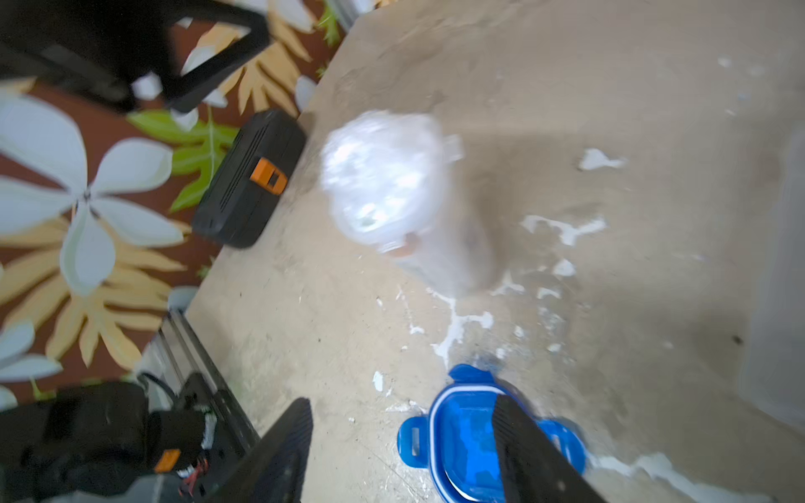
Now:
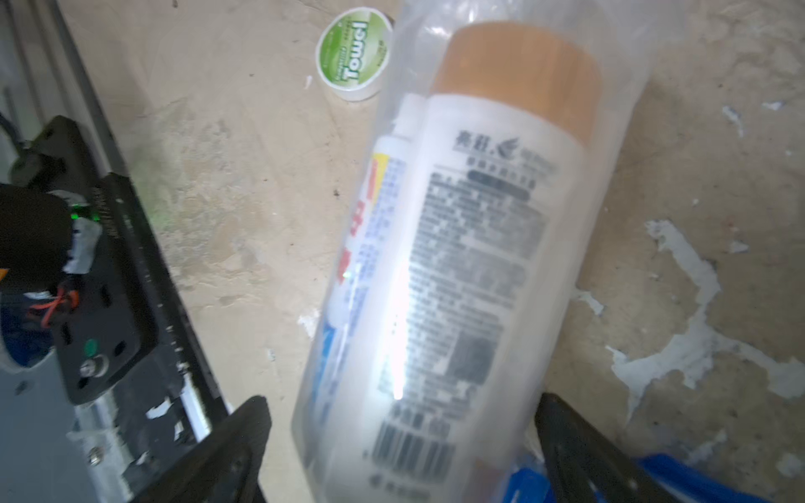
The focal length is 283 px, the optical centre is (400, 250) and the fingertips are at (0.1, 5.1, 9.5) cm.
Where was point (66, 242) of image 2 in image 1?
[202, 429]
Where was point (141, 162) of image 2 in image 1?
[232, 375]
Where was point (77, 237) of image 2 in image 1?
[206, 425]
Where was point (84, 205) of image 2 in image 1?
[208, 410]
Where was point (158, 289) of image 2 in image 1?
[247, 438]
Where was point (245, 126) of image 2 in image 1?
[277, 331]
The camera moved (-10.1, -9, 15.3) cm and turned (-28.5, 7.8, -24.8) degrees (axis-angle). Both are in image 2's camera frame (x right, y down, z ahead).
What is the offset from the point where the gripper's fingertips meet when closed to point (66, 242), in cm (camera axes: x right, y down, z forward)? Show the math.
Same point in image 1: (202, 429)
Lens distortion: small
Without the rotation = (202, 429) rotated by (28.5, -7.8, 24.8) degrees = (134, 179)
Disparity in x = 134 - 66 = 68 px
Pixels from centre = 134 - 400 = -266 px
Depth = (focal length * move right - pixels from centre * move ahead) / disparity = (283 * (-10.1) - (-266) * 15.3) / 68 = (-2858.3 - (-4069.8)) / 68 = 1211.5 / 68 = 17.8 cm
Right of the camera = (x - centre x) * depth / focal length = (66 - 400) * 17.8 / 283 = -21.0 cm
Down from the camera = (y - centre y) * depth / focal length = (242 - 250) * 17.8 / 283 = -0.5 cm
Offset = (right, down, depth) - fingertips = (-21.0, -0.5, 17.8) - (0.1, 5.1, 9.5) = (-21.1, -5.6, 8.3) cm
If I closed now, would that point be between the fingertips? no
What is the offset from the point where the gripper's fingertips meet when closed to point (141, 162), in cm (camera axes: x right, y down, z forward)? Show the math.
Same point in image 1: (232, 375)
Lens distortion: small
Without the rotation = (232, 375) rotated by (28.5, -7.8, 24.8) degrees = (171, 141)
Disparity in x = 171 - 141 = 30 px
Pixels from centre = 171 - 400 = -229 px
Depth = (focal length * move right - pixels from centre * move ahead) / disparity = (283 * (-10.1) - (-229) * 15.3) / 30 = (-2858.3 - (-3503.7)) / 30 = 645.4 / 30 = 21.5 cm
Right of the camera: about -19.8 cm
Down from the camera: about -6.3 cm
Offset = (right, down, depth) - fingertips = (-19.8, -6.3, 21.5) - (0.1, 5.1, 9.5) = (-19.9, -11.4, 12.0) cm
If I closed now, would that point be between the fingertips? no
